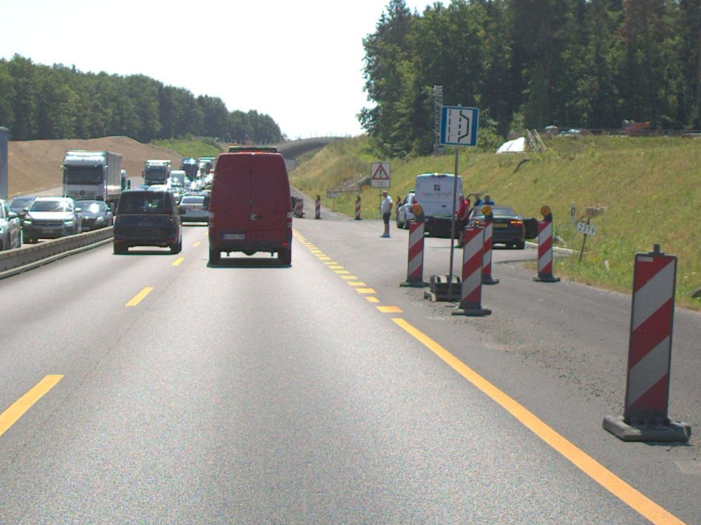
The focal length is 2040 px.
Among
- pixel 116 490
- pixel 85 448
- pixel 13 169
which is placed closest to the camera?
pixel 116 490

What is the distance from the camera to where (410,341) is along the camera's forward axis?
22.4m

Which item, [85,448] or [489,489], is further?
[85,448]

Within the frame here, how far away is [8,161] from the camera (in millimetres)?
68582

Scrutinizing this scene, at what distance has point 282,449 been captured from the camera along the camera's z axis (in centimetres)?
1272

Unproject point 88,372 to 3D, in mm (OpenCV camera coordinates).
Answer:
(-2359, 988, 18252)

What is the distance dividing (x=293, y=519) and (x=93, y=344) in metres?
11.9

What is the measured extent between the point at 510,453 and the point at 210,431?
6.89 feet

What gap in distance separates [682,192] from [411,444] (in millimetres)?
51385

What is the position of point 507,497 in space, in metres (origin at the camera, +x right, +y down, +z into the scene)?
(0.83, 1.23, 10.82)

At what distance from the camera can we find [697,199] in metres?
59.8

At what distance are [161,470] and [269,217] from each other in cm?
3476

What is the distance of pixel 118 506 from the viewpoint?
10.3 metres

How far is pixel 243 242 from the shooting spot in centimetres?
4638

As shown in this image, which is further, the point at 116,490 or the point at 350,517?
the point at 116,490

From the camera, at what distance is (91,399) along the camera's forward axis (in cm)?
1569

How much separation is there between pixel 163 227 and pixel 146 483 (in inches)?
1747

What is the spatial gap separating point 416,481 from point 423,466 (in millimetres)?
860

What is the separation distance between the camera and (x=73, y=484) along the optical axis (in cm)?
1100

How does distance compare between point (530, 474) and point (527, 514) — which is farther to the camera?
point (530, 474)

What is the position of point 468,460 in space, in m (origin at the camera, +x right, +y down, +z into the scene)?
(0.71, 1.19, 12.37)

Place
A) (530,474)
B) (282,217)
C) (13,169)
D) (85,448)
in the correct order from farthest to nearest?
1. (13,169)
2. (282,217)
3. (85,448)
4. (530,474)

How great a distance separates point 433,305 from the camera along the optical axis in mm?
30186
